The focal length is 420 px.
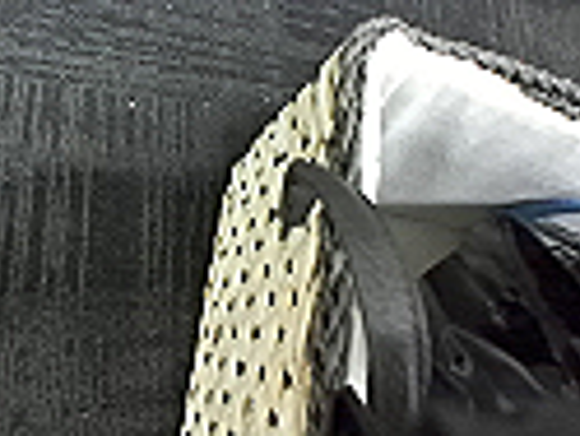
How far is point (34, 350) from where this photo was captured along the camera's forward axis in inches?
9.86

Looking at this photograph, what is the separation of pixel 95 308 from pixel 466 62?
0.260 metres

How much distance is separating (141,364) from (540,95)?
0.285 m

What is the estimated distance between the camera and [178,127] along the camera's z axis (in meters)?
0.326

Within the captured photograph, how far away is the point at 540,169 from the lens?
0.259m

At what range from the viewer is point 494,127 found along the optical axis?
231 mm

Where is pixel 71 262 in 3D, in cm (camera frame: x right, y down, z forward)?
(-14.4, 2.9, 27.1)

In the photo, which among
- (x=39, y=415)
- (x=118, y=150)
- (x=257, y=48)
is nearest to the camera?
(x=39, y=415)

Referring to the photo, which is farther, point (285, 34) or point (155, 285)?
point (285, 34)

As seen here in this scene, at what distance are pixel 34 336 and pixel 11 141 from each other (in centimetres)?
12.9

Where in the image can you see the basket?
[276,289]

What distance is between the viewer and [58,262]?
0.268m

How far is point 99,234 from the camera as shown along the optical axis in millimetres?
283

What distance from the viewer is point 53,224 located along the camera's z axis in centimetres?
27.3

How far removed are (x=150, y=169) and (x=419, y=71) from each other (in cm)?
20.0

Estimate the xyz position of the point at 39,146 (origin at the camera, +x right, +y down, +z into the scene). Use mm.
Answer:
(-170, -49, 282)

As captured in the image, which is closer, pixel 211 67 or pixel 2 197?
pixel 2 197

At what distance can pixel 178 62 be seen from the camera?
0.341m
